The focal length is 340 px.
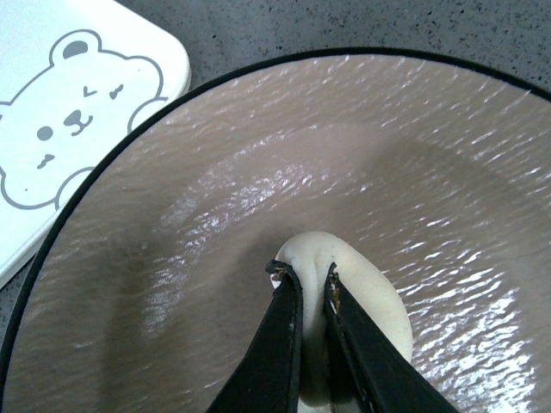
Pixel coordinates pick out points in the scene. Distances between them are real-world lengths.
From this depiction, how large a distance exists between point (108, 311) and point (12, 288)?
0.291 feet

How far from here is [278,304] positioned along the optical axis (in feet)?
0.268

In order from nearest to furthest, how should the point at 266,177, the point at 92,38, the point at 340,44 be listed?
the point at 266,177 → the point at 340,44 → the point at 92,38

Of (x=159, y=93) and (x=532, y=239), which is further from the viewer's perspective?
(x=159, y=93)

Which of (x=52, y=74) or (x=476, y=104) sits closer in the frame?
(x=476, y=104)

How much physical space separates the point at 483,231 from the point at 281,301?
8.6 cm

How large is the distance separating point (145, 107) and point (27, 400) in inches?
5.86

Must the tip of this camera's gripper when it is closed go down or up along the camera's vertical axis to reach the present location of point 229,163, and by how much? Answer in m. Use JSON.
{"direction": "up", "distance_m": 0.040}

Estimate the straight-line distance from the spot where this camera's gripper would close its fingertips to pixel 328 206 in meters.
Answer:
0.045

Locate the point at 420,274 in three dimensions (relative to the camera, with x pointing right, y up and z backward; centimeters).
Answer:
(5.4, -2.3, -12.6)

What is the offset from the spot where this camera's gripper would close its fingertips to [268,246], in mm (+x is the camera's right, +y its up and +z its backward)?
(-12, 7, -34)

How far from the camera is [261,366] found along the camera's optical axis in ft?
0.212

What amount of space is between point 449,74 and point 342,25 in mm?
100

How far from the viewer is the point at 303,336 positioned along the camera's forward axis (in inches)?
2.83

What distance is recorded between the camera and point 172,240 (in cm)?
13.3

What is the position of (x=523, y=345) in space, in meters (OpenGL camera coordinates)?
(0.083, -0.045, -0.113)

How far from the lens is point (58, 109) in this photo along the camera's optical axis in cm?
20.5

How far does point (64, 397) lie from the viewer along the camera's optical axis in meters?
0.109

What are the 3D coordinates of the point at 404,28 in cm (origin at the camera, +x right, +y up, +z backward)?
(7.4, 10.5, -19.5)

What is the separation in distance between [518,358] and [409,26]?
17.6cm

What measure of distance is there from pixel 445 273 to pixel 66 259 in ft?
0.445

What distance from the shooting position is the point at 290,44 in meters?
0.201

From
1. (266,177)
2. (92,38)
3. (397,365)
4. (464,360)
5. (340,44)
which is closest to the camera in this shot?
(397,365)

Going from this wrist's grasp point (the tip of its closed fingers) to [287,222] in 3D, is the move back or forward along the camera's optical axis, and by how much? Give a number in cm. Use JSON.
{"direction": "forward", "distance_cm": 3.6}

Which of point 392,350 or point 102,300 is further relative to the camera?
point 102,300

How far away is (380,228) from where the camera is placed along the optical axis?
0.438 feet

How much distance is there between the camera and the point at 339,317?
7.7cm
